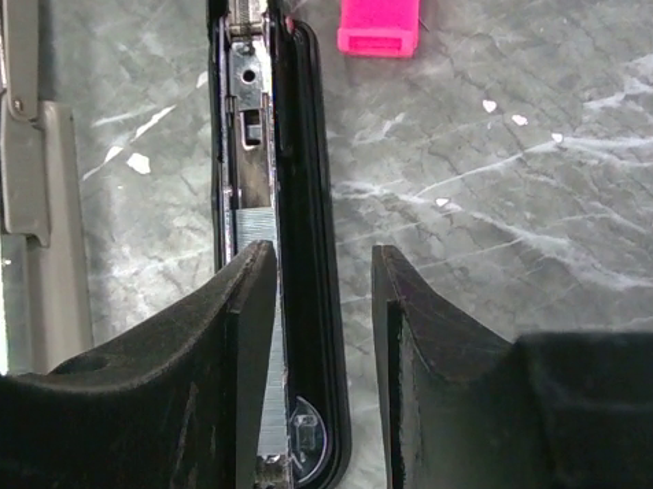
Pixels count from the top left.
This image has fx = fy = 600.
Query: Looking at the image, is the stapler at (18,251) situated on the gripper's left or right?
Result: left
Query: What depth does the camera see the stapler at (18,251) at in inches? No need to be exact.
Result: 7 inches
